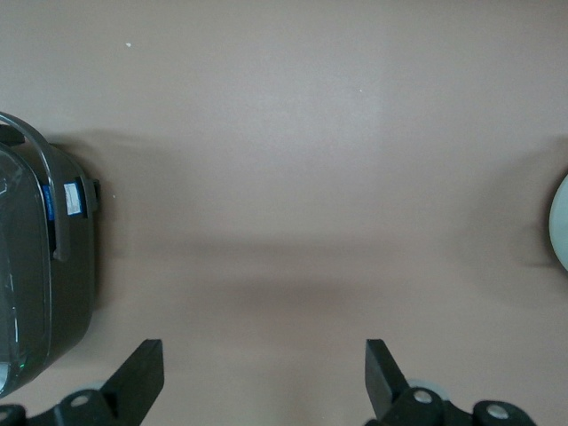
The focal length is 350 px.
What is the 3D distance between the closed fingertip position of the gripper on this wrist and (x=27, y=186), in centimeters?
42.0

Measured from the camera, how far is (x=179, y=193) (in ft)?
1.89

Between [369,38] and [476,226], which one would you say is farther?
[476,226]

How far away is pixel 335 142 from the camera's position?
0.55 metres

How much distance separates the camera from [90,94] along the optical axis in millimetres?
556

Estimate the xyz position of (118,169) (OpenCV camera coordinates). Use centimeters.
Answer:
(-28.2, -8.0, 57.3)

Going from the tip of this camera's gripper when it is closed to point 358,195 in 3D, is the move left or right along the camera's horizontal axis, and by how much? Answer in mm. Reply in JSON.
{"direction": "right", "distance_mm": 129}

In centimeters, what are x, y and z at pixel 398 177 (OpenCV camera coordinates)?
(18.1, -6.5, 55.8)

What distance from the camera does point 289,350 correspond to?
0.61 meters

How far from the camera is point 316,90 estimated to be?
0.54 meters

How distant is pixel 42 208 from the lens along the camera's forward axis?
0.43 metres

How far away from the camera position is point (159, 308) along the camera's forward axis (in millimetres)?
607

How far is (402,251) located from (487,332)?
209 millimetres

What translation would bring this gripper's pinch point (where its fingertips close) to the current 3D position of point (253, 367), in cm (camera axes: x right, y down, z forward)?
(-5.0, 20.9, 45.2)

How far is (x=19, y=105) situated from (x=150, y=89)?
22.2 cm

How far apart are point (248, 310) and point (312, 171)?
26.4cm

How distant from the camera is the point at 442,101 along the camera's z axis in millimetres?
538

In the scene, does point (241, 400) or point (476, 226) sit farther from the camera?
point (241, 400)

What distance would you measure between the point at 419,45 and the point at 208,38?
1.079ft

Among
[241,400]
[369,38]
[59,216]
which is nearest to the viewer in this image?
[59,216]

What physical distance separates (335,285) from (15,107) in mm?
609

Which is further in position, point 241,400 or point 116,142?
point 241,400

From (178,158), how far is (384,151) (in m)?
0.34

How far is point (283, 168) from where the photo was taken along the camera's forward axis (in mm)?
562

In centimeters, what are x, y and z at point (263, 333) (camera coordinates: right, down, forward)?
(-4.2, 20.5, 60.6)

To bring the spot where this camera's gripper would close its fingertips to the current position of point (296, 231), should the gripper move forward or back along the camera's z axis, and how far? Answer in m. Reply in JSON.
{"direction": "forward", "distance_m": 0.413}

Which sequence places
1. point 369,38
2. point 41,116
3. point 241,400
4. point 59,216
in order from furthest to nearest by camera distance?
1. point 241,400
2. point 41,116
3. point 369,38
4. point 59,216
